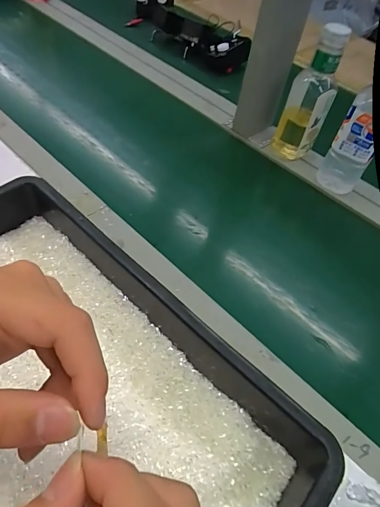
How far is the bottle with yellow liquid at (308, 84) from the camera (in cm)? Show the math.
Endpoints: (344, 25), (283, 157)
True size ≈ 24.2 cm
Size in pixels = √((344 - 283)² + (157 - 25)²) = 145 px
Focal length ≈ 350 px
Distance from the camera = focal length · true size / size in pixels = 350 · 24.2 / 145 = 58.4 cm
